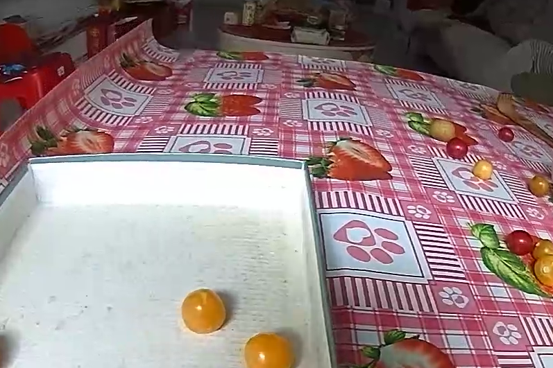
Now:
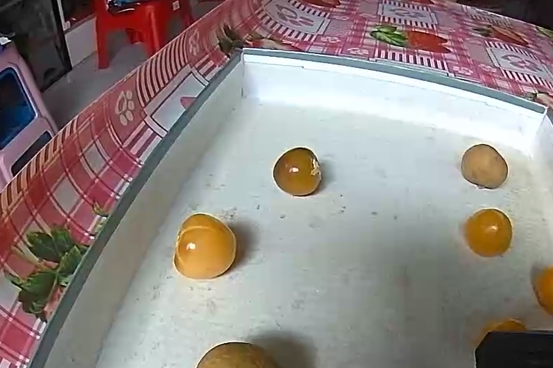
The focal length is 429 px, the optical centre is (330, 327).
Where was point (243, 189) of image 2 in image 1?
[15, 300]
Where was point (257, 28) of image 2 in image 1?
[75, 120]
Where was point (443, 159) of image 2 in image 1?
[194, 239]
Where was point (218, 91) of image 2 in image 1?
[8, 207]
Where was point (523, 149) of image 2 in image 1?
[290, 209]
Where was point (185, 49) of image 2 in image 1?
out of view
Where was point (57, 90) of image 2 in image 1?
out of view
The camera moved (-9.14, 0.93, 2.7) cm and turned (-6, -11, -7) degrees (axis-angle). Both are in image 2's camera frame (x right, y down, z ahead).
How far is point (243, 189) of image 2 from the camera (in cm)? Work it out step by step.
In image 1: (15, 300)
Lens distortion: too large to triangulate
Depth by eye ≈ 19.8 cm
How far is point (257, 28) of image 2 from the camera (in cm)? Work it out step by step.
In image 1: (75, 120)
Lens distortion: too large to triangulate
Depth by eye ≈ 31.9 cm
